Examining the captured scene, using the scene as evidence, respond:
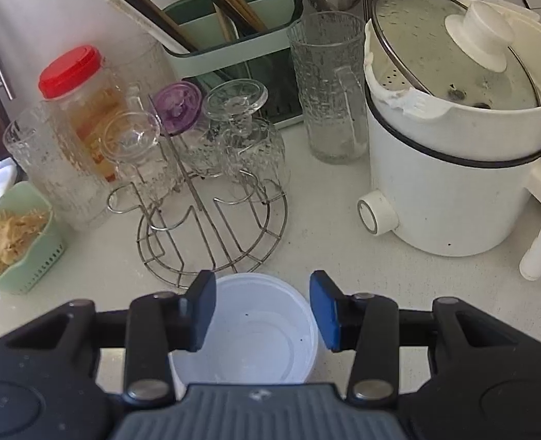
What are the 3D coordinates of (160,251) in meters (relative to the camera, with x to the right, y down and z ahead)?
(-0.120, 0.035, 0.405)

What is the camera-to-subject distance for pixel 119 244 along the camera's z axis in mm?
423

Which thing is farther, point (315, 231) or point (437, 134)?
point (315, 231)

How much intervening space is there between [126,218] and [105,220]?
31 mm

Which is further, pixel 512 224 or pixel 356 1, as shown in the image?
pixel 356 1

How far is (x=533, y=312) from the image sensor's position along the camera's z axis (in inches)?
10.95

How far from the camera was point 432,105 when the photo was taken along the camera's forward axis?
0.663 ft

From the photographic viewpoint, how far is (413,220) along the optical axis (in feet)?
1.03

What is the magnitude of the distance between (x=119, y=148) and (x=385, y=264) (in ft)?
0.89

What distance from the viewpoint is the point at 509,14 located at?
10.00 inches

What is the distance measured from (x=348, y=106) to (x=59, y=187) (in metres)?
0.34

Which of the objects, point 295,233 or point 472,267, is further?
point 295,233

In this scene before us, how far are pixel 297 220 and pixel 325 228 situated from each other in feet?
0.10

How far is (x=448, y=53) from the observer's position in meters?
0.22

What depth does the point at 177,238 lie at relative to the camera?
16.10 inches

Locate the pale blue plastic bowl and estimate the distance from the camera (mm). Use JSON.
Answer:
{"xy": [251, 333], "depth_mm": 331}

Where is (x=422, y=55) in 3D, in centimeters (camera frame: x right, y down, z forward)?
(10.0, -10.5, 21.9)

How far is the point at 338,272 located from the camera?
350 millimetres
